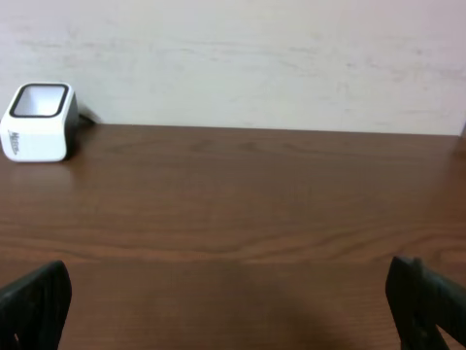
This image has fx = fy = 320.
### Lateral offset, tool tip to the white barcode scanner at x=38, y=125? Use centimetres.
Something like 26.3 centimetres left.

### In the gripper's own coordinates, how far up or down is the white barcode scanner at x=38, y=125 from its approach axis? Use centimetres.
Move 5.1 centimetres down.

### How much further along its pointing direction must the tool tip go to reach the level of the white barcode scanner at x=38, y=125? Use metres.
0.357 metres.

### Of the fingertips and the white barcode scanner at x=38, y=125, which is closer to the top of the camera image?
The white barcode scanner at x=38, y=125 is nearer the top of the camera image than the fingertips.

